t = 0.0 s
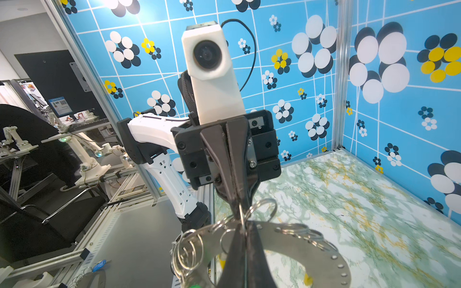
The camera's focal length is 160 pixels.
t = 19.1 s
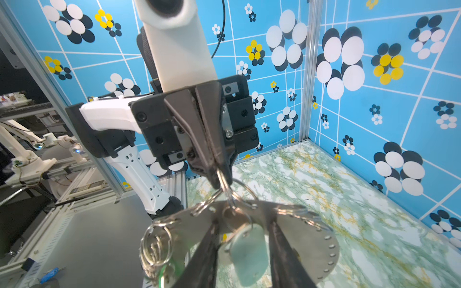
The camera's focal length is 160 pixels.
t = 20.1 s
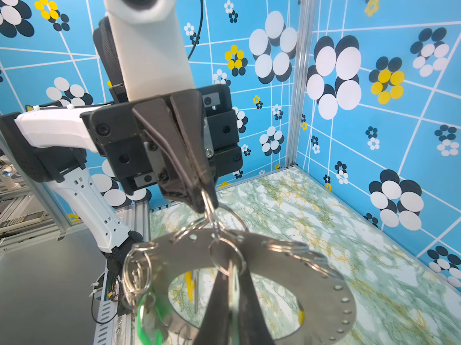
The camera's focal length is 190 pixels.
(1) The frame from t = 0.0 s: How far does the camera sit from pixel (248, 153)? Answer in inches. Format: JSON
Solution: {"value_in": 5.9}
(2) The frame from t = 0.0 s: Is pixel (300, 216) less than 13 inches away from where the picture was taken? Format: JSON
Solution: {"value": false}
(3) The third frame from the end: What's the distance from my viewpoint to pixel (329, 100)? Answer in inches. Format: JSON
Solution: {"value_in": 32.8}
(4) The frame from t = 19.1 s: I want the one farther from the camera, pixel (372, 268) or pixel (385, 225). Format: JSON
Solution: {"value": "pixel (385, 225)"}
